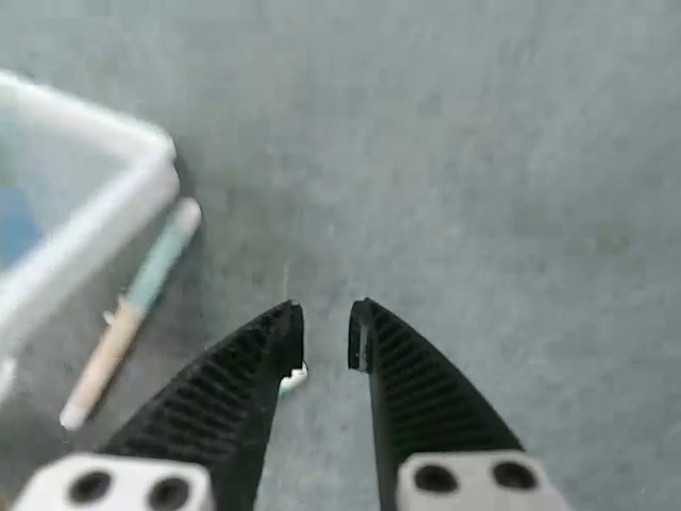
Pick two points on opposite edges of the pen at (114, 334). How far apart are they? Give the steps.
True size ≈ 14.6 cm
Endpoints: (63, 424), (192, 199)
Size in the image = √((192 - 63)² + (424 - 199)²) = 259 px
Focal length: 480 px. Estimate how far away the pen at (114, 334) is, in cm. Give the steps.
Depth = focal length · true size / size in the image = 480 · 14.6 / 259 = 27.1 cm
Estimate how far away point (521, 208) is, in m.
0.264
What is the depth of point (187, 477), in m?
0.073
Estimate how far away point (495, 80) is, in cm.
26.0
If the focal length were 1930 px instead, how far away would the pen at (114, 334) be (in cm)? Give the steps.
Depth = focal length · true size / size in the image = 1930 · 14.6 / 259 = 108.8 cm
